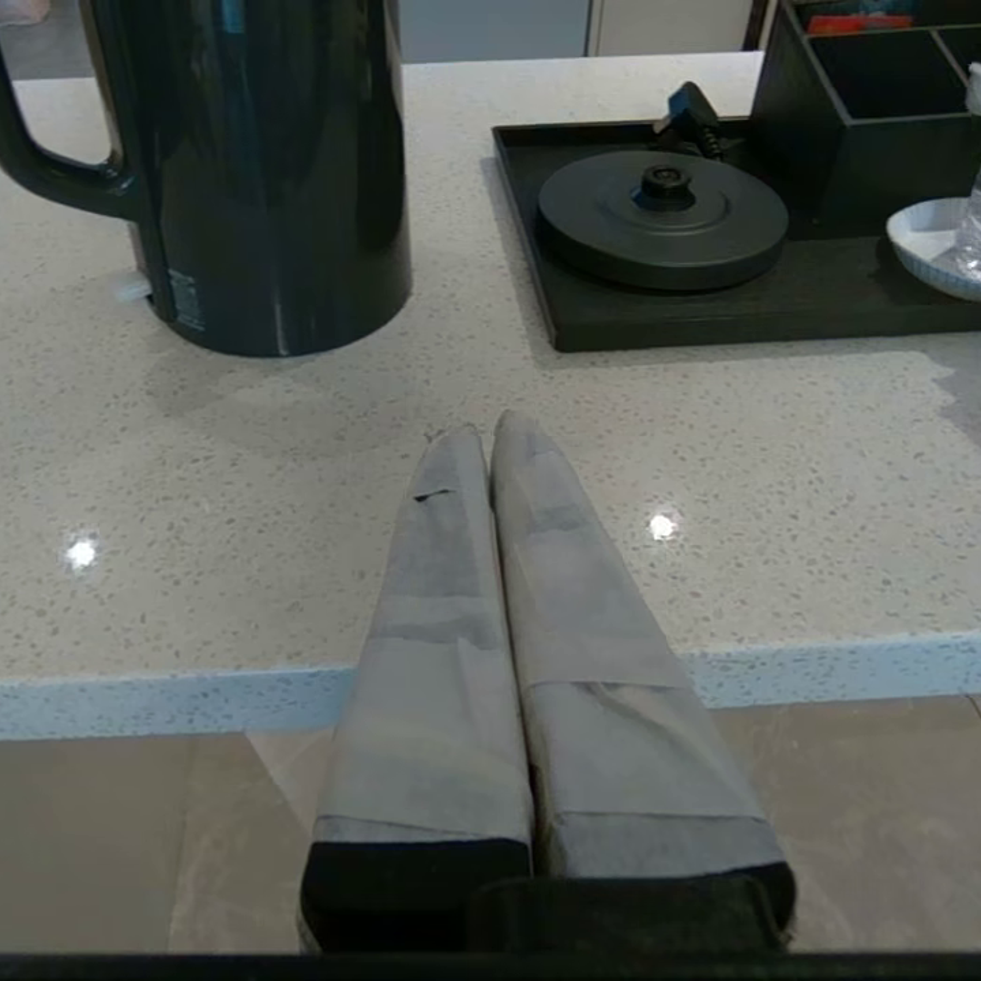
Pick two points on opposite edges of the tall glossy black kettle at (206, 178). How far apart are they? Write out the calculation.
True size: about 16.7 cm
Edges: (12, 178), (403, 178)
Size in pixels = 403 - 12 = 391 px
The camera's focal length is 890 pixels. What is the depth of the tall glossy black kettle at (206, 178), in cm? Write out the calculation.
Depth = focal length * true size / size in pixels = 890 * 16.7 / 391 = 38.0 cm
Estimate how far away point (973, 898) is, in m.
1.069
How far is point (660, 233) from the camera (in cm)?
47.4
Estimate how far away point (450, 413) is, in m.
0.409
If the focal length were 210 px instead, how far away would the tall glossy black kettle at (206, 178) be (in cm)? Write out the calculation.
Depth = focal length * true size / size in pixels = 210 * 16.7 / 391 = 9.0 cm
